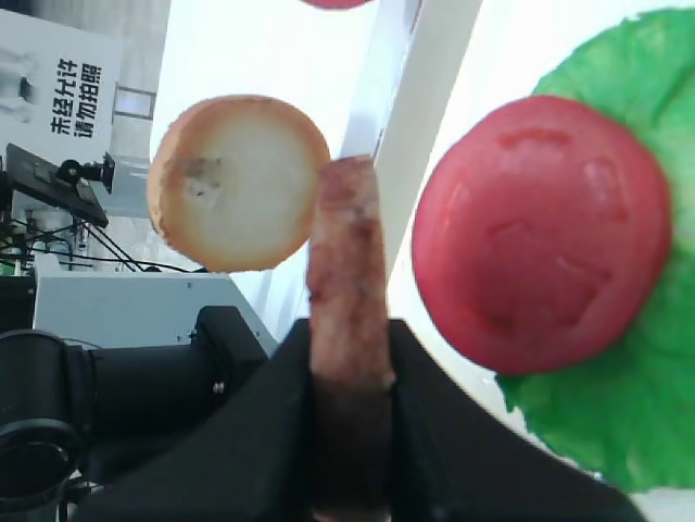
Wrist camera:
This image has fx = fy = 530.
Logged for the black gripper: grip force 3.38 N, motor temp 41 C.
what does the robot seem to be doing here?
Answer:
It seems to be putting together a toy burger from separate pieces.
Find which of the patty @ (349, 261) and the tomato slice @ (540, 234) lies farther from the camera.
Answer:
I think the tomato slice.
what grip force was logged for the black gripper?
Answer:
3.38 N
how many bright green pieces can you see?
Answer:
There is one bright green piece.
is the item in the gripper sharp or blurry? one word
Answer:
Blurry
